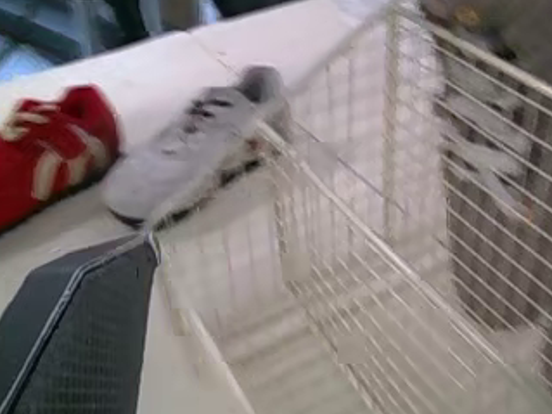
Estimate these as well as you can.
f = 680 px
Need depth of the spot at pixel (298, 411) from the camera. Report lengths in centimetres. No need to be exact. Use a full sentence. By my estimate, the spot at pixel (298, 411) is 36 centimeters from the camera.
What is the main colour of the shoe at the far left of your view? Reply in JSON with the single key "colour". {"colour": "red"}
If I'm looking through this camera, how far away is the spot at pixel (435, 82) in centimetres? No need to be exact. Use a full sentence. Seen from the camera, the spot at pixel (435, 82) lies at a depth of 35 centimeters.
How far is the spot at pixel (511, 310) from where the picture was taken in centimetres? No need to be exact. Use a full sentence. The distance from the camera to the spot at pixel (511, 310) is 35 centimeters.
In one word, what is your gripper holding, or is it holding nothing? Nothing
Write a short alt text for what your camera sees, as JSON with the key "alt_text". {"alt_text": "Two shoes on a pale surface beside a white wire basket, with a dark gripper finger in the lower left corner."}
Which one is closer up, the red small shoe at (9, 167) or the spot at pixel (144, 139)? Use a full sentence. When the red small shoe at (9, 167) and the spot at pixel (144, 139) are compared by distance to the camera, the closer is the red small shoe at (9, 167).
